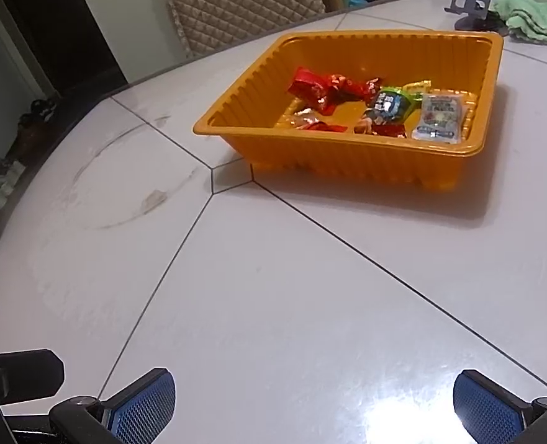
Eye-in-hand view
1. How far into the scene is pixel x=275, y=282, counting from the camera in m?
0.381
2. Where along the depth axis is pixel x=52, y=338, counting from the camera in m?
0.421
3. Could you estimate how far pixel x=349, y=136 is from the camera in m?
0.371
